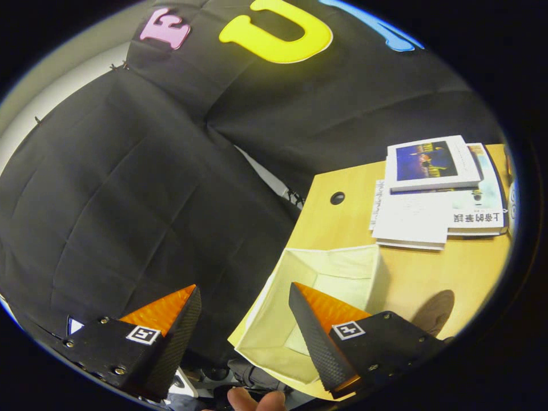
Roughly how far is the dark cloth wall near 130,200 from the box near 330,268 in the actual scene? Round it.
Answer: roughly 34 inches
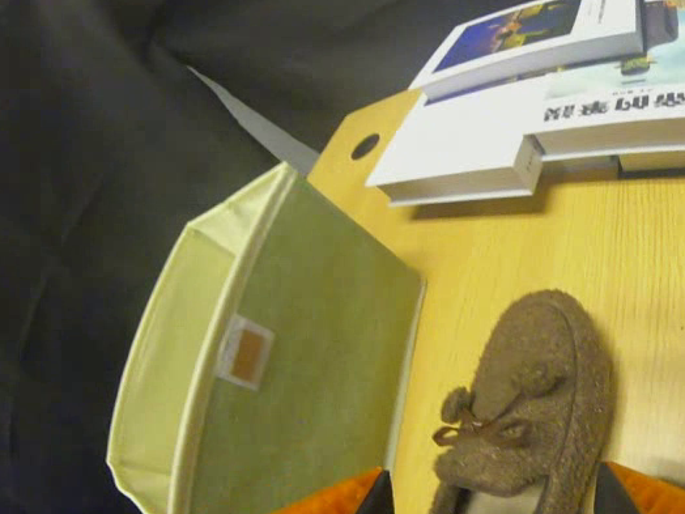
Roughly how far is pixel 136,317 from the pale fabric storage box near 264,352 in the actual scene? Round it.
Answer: roughly 34 inches
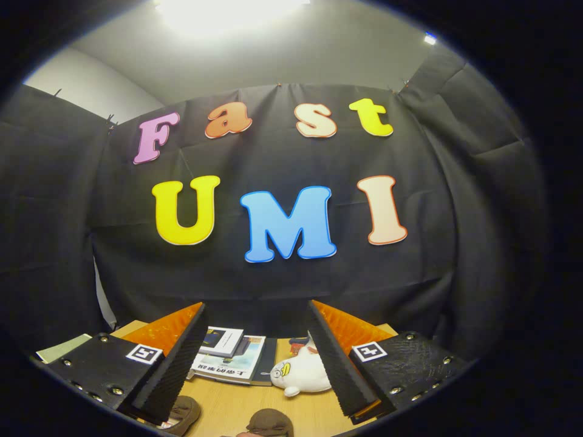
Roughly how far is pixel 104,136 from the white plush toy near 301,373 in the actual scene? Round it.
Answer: roughly 78 inches
